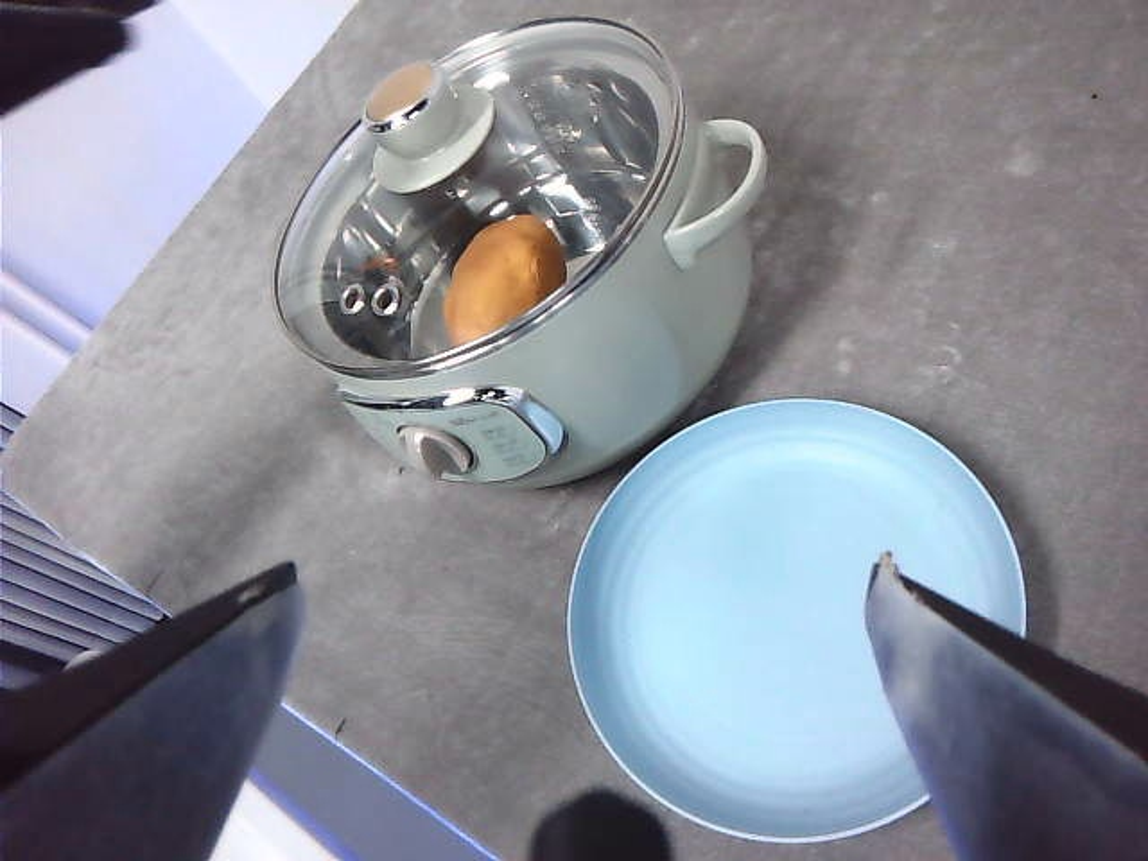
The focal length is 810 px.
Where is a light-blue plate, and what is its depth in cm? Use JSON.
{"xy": [727, 680], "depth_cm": 36.8}
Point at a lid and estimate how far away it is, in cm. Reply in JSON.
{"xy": [547, 121], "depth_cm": 47.2}
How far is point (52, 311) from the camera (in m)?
1.338
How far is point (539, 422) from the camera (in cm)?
38.2
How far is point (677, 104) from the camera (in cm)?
37.3
